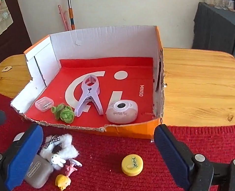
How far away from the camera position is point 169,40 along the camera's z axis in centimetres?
129.5

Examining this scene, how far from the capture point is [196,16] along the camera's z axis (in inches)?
41.38

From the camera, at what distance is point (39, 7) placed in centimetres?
124.6

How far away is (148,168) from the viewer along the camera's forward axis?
0.193m

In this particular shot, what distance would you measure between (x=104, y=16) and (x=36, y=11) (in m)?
0.778

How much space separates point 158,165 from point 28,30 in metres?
1.907

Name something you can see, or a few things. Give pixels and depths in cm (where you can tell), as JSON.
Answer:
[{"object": "pink oval case", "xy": [122, 113], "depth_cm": 23.2}, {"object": "open cardboard box", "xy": [106, 38], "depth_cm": 34.4}, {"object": "white fluffy clip", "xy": [59, 148], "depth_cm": 21.4}, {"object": "yellow cap", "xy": [132, 165], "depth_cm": 18.8}, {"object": "purple clip", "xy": [89, 97], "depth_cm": 28.8}, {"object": "green hair tie", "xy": [64, 113]}]

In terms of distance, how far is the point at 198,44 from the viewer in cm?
111.4

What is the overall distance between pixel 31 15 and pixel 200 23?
1.702 metres

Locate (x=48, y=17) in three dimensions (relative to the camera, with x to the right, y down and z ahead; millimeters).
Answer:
(-714, -820, 1319)

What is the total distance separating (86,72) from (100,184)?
0.278m

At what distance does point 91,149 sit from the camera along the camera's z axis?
22.3 cm

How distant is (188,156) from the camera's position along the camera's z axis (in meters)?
0.074

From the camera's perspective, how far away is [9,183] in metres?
0.051

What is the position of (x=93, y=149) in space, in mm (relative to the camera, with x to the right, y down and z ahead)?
(-35, 85, 223)

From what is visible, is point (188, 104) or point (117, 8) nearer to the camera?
point (188, 104)
